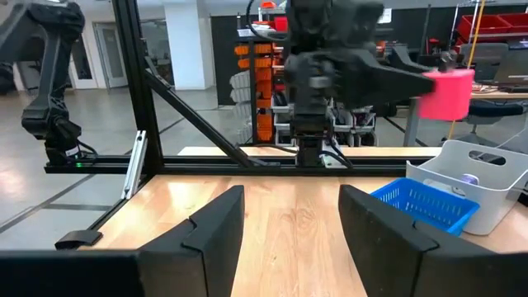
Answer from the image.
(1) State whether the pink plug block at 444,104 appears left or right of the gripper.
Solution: The pink plug block at 444,104? right.
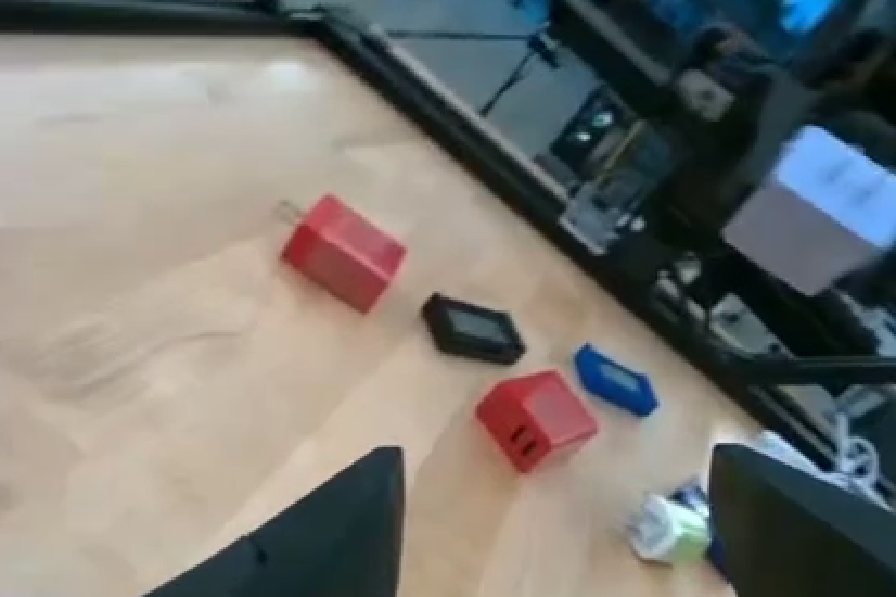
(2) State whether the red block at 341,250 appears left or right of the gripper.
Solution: The red block at 341,250? left.
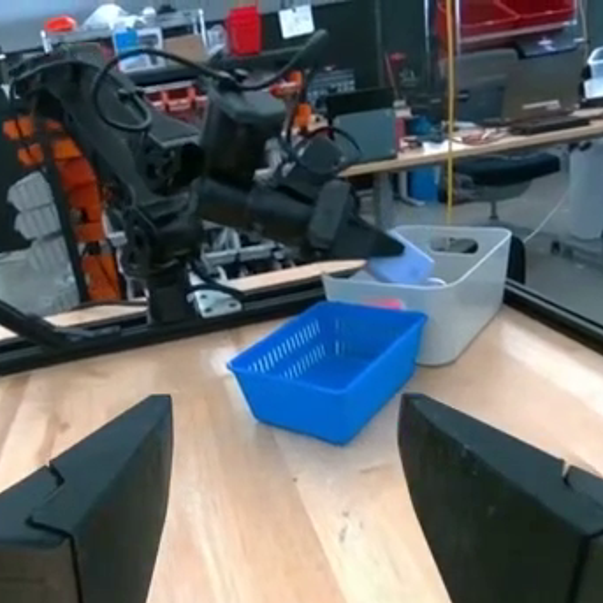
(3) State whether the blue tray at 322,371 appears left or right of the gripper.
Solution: The blue tray at 322,371? right.
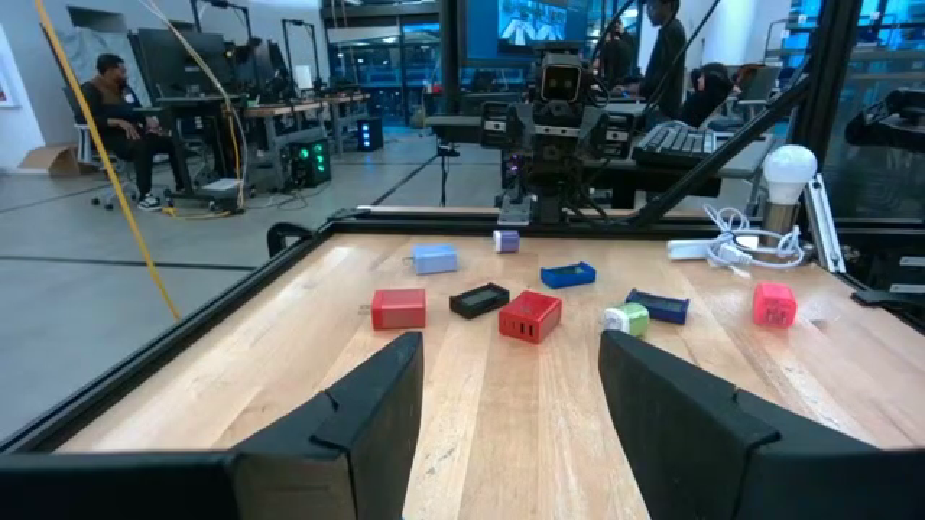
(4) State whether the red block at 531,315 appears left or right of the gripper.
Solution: The red block at 531,315? right.
